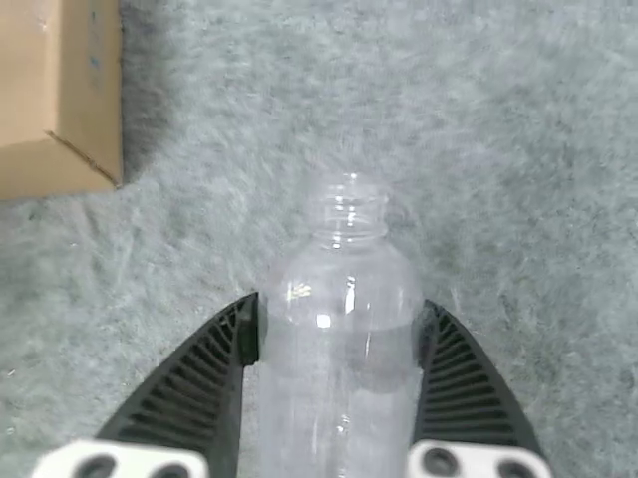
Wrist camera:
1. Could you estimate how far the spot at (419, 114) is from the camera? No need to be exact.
22 centimeters or so.
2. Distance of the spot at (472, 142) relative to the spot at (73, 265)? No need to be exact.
Around 19 centimeters.
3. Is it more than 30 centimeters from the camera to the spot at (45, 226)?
no
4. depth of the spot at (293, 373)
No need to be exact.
It's about 12 centimeters away.
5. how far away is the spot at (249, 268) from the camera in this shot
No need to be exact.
Approximately 20 centimeters.
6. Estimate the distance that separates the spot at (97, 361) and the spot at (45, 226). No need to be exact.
It's about 7 centimeters.
